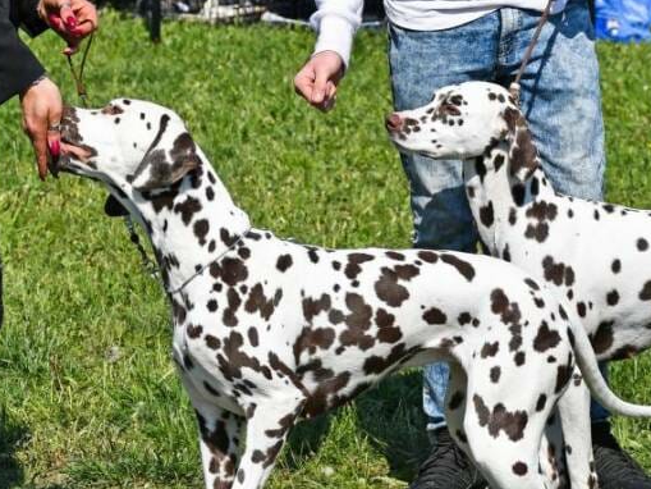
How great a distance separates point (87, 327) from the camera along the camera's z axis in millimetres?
6801

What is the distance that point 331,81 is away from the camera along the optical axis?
4647 millimetres

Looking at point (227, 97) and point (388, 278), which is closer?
point (388, 278)

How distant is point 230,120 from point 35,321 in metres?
3.55

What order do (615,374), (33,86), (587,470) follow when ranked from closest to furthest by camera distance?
1. (33,86)
2. (587,470)
3. (615,374)

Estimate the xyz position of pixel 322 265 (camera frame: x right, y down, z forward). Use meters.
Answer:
(-0.01, 0.06, 4.32)

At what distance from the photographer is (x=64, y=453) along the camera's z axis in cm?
576

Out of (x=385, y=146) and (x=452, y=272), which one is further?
(x=385, y=146)

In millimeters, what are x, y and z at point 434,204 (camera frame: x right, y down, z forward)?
(379, -141, 5272)

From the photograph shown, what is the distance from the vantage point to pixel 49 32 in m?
13.0

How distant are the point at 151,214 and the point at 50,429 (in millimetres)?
1974

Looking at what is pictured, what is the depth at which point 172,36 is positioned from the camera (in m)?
13.0

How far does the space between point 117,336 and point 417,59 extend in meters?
2.26

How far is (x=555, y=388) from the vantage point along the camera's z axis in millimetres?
4330

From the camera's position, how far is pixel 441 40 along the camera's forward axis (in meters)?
5.08

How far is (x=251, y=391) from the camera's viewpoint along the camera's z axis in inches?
165

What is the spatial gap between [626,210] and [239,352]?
159 centimetres

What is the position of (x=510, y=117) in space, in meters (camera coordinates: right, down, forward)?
(0.60, -0.41, 4.88)

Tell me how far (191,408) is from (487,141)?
1.71 m

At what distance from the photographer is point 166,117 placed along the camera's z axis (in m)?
4.16

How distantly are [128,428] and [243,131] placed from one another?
4.20m

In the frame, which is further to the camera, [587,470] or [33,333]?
[33,333]

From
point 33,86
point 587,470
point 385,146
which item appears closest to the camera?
point 33,86
